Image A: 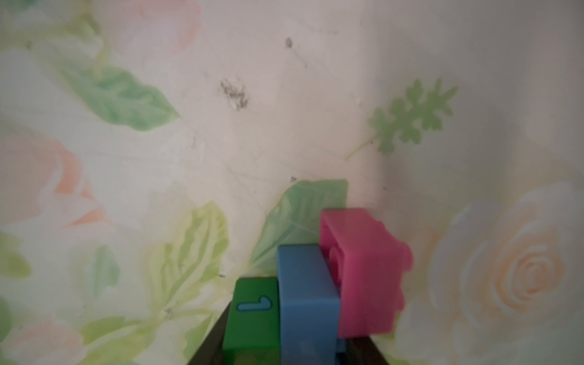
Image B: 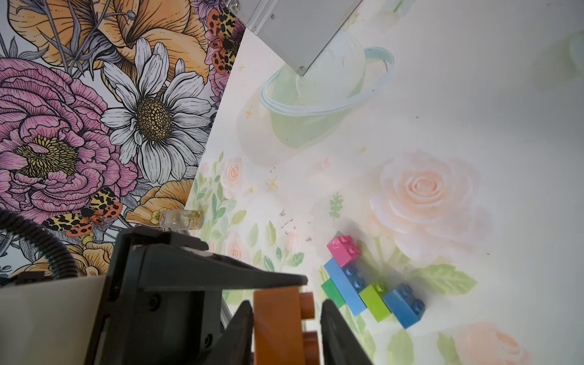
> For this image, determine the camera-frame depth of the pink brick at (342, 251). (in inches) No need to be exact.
11
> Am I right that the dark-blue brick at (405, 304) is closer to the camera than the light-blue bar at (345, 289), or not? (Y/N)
Y
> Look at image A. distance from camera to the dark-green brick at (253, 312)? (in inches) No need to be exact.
3
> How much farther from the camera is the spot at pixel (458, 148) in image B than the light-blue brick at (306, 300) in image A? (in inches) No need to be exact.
6
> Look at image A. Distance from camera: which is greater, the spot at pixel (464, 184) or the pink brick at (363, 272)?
spot at pixel (464, 184)
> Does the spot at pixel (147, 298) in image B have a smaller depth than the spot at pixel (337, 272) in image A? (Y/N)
N
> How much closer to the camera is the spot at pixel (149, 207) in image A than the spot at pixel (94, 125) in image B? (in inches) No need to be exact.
16
